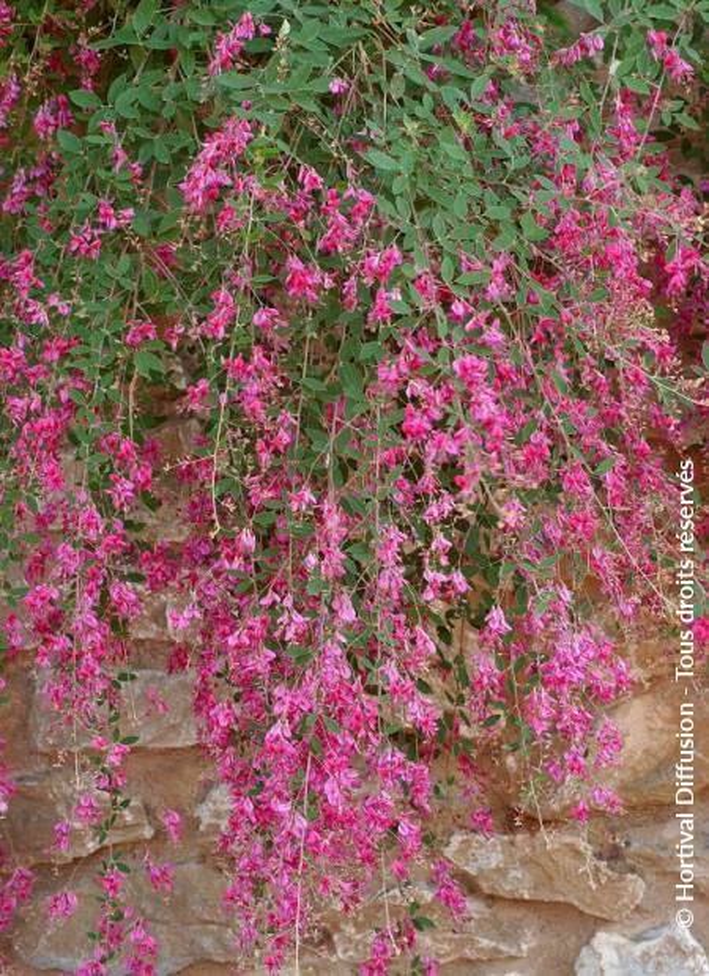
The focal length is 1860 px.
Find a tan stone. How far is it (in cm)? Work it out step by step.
Pixel: (164, 916)
Opposite edges: (14, 935), (224, 913)
Apparent size = √((224 - 14)² + (935 - 913)²) = 211 px
Real size ≈ 18.0 cm
Distance = focal length × real size / apparent size = 1860 × 18.0 / 211 = 158.7 cm
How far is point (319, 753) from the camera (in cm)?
125.5
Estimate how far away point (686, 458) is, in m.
1.525
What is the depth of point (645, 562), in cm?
135.9
